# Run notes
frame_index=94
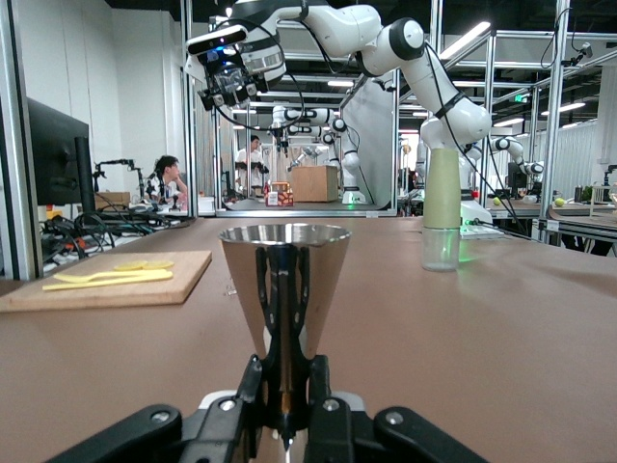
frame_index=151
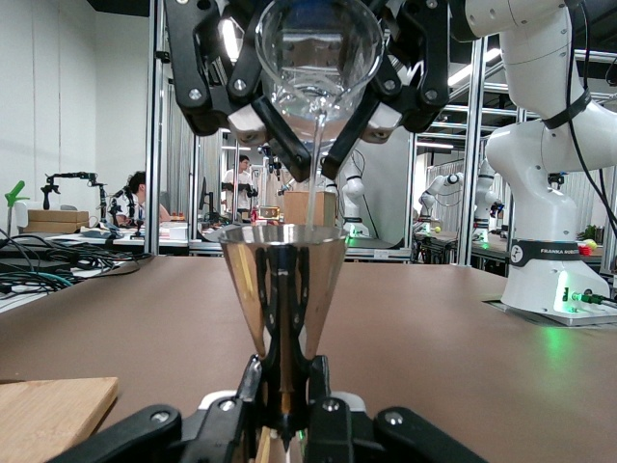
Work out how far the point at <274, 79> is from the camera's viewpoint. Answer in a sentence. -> Seen from the camera, the point at <274, 79> lies at a depth of 7.8 in.
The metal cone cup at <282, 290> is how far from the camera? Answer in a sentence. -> Measured from the camera, the metal cone cup at <282, 290> is 4.6 in away.
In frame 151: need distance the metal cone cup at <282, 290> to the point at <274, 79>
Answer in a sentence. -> The direct distance between the metal cone cup at <282, 290> and the point at <274, 79> works out to 5.0 in.
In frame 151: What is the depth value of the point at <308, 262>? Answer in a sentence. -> As far as I can tell, the point at <308, 262> is 4.6 in from the camera.
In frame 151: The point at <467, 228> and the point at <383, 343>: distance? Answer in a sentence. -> In the real scene, the point at <467, 228> and the point at <383, 343> are separated by 41.2 in, point to point.
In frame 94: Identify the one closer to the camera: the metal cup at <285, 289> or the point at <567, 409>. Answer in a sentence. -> Between the point at <567, 409> and the metal cup at <285, 289>, the nearer to the camera turns out to be the metal cup at <285, 289>.
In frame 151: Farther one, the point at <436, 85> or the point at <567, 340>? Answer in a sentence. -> Of the point at <436, 85> and the point at <567, 340>, the one with the larger depth is the point at <567, 340>.
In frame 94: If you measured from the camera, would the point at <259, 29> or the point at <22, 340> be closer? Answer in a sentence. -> Looking at the point at <259, 29> and the point at <22, 340>, the camera sits closer to the point at <22, 340>.
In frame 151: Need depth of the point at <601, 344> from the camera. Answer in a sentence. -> From where the picture was taken, the point at <601, 344> is about 23.4 in away.
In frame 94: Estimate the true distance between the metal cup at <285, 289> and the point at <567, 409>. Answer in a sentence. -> The distance separating the metal cup at <285, 289> and the point at <567, 409> is roughly 10.9 in.
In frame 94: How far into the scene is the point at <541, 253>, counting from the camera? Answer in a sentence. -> The distance between the lens and the point at <541, 253> is 35.8 in.
